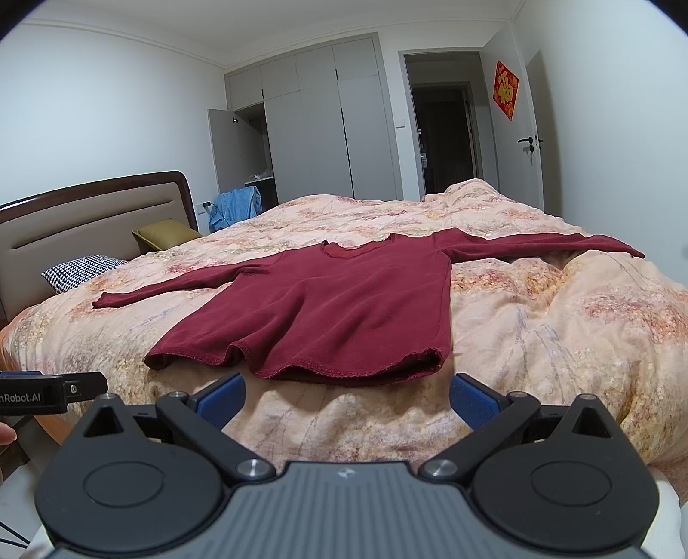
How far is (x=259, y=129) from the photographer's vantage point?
3532 mm

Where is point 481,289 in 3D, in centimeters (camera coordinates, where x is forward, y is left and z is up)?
(40.0, -17.8, 1.4)

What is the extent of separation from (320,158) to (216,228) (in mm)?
1233

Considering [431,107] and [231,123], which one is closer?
[231,123]

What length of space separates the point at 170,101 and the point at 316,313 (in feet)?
9.820

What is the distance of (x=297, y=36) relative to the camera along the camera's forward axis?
8.215ft

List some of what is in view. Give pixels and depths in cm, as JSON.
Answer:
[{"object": "white door", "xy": [516, 129], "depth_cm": 206.5}, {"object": "peach flowery blanket", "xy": [559, 326], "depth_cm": 28.3}, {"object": "red paper square", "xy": [504, 90], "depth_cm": 202.7}]

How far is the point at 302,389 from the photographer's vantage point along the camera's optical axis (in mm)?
284

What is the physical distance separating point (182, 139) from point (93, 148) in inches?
38.93

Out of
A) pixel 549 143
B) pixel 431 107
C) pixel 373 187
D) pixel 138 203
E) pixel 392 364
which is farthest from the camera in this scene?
pixel 431 107

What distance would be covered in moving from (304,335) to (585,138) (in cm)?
242.2

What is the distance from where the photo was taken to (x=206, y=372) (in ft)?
1.015

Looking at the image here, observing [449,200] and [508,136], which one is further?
[508,136]

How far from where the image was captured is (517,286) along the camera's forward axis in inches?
15.66

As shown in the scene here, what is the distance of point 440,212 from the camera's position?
108.9 centimetres

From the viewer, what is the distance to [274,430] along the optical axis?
25.9cm

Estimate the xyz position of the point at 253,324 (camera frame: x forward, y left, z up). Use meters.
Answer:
(0.344, 0.104, -0.027)

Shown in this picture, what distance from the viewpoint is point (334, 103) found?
2746 millimetres
